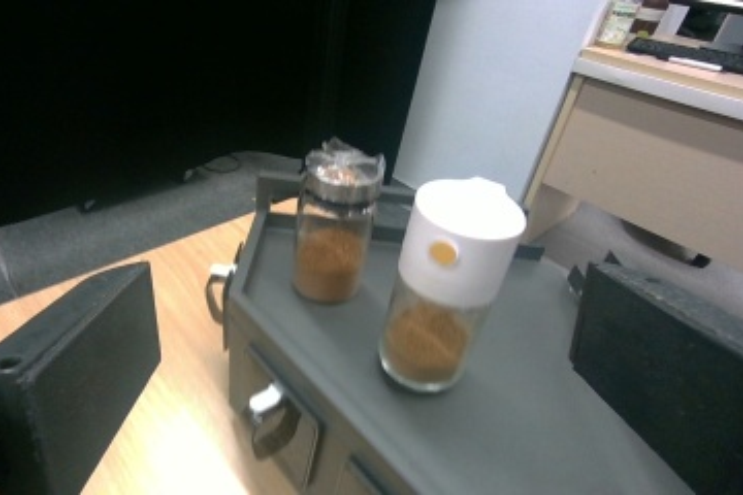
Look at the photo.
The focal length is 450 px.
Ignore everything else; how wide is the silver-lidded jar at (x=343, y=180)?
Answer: 0.055 m
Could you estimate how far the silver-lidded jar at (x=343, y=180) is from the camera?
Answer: 0.306 m
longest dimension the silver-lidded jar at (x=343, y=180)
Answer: 0.118 m
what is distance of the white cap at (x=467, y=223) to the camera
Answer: 0.232 m
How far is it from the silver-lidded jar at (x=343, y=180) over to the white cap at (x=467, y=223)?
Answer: 0.101 m
